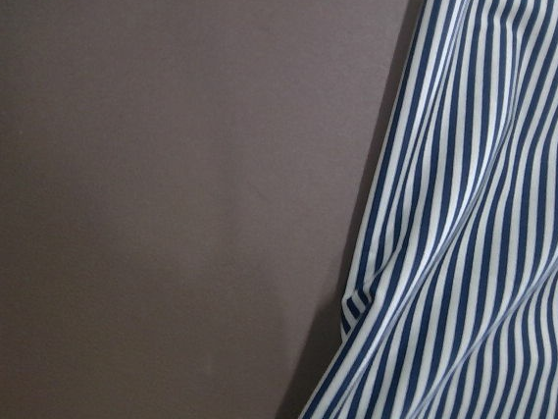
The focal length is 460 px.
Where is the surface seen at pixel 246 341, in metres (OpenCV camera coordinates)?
(-0.013, 0.054, 0.185)

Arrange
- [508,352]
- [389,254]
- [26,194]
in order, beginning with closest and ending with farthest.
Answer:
[26,194] → [389,254] → [508,352]

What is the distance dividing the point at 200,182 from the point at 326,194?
5.3 centimetres

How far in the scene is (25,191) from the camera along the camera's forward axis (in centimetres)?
16.4

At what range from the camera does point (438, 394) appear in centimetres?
20.9

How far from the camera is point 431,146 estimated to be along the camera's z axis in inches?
8.18

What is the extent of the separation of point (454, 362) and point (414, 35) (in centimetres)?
14.9

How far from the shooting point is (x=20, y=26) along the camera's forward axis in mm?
164

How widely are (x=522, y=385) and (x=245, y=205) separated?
0.526 ft

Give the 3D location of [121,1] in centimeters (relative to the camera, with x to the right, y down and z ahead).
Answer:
(-6.0, -7.9, 17.1)

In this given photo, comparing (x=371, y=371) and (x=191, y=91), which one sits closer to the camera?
(x=191, y=91)

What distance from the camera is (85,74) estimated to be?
0.169m

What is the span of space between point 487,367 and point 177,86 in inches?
7.42

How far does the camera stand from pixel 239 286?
184 mm

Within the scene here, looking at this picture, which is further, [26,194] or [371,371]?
[371,371]

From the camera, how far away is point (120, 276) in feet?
0.561

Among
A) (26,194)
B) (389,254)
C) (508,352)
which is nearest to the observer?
(26,194)

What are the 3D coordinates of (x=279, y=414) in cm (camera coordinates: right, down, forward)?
(0.0, 8.5, 18.9)

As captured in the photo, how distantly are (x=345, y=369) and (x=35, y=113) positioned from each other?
0.157 meters

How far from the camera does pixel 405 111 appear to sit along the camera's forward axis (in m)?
0.204

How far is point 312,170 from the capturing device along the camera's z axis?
19.0 centimetres

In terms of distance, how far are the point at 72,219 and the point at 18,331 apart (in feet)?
0.146
